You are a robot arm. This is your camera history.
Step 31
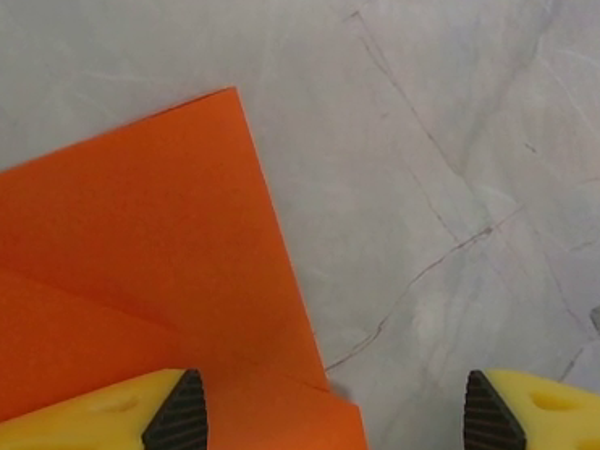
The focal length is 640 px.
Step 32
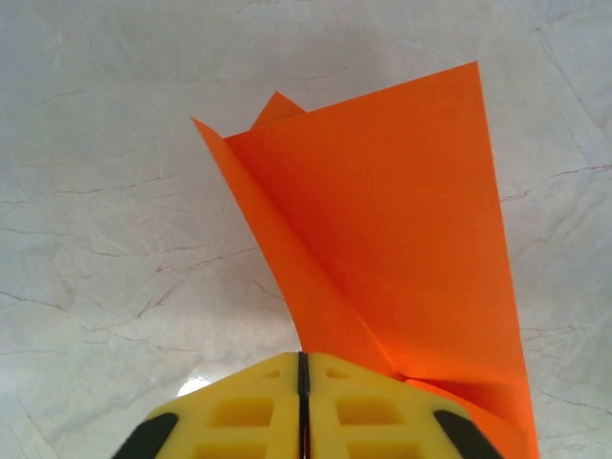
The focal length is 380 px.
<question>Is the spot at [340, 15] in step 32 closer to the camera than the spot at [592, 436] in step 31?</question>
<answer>No.</answer>
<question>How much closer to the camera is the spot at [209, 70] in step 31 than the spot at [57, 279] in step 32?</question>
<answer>1.6 in.</answer>
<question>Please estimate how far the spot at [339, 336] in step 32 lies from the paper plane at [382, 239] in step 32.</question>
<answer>1.4 in.</answer>
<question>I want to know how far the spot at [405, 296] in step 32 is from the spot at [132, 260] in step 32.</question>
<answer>3.8 in.</answer>
